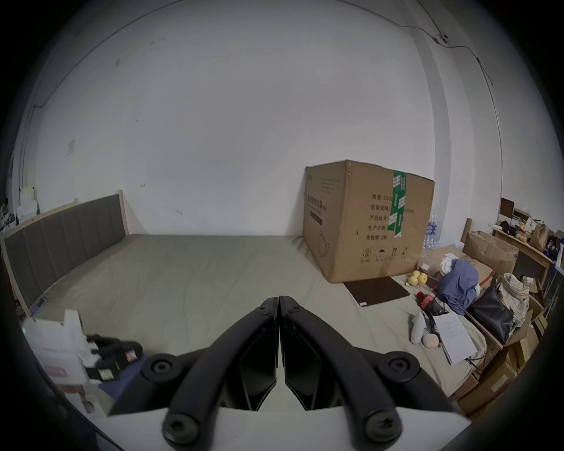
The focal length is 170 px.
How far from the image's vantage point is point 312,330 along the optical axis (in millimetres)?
67

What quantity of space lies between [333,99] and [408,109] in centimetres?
82.3

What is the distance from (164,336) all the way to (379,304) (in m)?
0.727

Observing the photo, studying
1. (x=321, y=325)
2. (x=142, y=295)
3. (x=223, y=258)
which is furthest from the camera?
(x=223, y=258)

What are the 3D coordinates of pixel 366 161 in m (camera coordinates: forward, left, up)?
(1.134, -0.659, 0.504)

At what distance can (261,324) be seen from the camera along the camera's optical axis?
72 millimetres

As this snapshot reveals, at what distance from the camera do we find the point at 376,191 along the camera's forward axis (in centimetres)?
56.2

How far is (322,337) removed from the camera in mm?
61

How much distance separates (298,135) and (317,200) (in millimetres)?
518

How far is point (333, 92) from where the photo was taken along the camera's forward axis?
94.4 centimetres

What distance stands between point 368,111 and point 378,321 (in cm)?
140.8

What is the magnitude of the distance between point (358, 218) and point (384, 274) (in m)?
0.339

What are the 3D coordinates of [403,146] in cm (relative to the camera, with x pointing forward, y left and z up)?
(112.0, -108.5, 71.3)

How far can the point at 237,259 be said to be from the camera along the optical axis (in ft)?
2.712

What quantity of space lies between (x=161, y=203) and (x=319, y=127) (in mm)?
1286

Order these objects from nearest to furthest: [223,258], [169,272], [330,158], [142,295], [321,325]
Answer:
[321,325] → [142,295] → [169,272] → [223,258] → [330,158]

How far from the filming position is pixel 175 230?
111.4 centimetres

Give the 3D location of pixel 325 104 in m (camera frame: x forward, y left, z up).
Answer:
(0.975, -0.311, 0.876)

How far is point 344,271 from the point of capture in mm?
653

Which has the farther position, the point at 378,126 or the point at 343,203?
the point at 378,126

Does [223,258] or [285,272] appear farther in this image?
[223,258]

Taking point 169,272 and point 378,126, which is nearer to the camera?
point 169,272

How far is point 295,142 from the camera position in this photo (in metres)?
1.047
